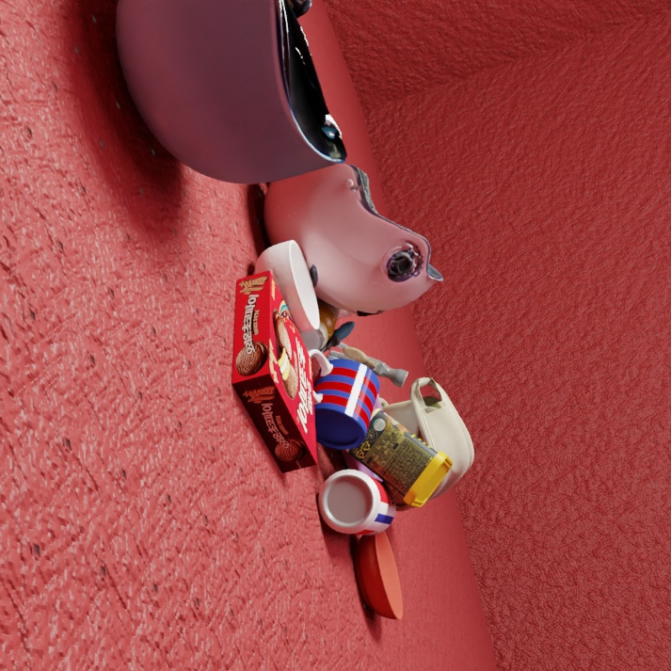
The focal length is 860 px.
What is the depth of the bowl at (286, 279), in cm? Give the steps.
Opposite edges: (262, 251), (319, 327)
Real size parallel to the image plane ≈ 10.6 cm
Apparent size = sqrt((319 - 262)^2 + (327 - 251)^2) = 95 px
Depth = focal length * real size / apparent size = 860 * 10.6 / 95 = 96.0 cm
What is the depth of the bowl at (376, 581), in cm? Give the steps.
Opposite edges: (370, 534), (384, 617)
Real size parallel to the image plane ≈ 10.6 cm
Apparent size = sqrt((384 - 370)^2 + (617 - 534)^2) = 84 px
Depth = focal length * real size / apparent size = 860 * 10.6 / 84 = 108.5 cm
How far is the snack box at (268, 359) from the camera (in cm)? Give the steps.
Opposite edges: (260, 272), (282, 472)
Real size parallel to the image plane ≈ 20.1 cm
Apparent size = sqrt((282 - 260)^2 + (472 - 272)^2) = 201 px
Depth = focal length * real size / apparent size = 860 * 20.1 / 201 = 86.0 cm
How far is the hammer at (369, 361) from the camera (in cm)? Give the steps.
Opposite edges: (332, 349), (406, 378)
Real size parallel to the image plane ≈ 10.9 cm
Apparent size = sqrt((406 - 332)^2 + (378 - 349)^2) = 79 px
Depth = focal length * real size / apparent size = 860 * 10.9 / 79 = 118.7 cm
